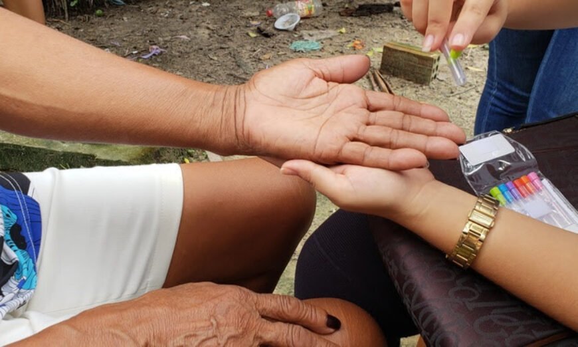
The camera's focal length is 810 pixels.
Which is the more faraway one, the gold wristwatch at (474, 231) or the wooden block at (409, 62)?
the wooden block

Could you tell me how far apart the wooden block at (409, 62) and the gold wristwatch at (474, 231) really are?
37.5 in

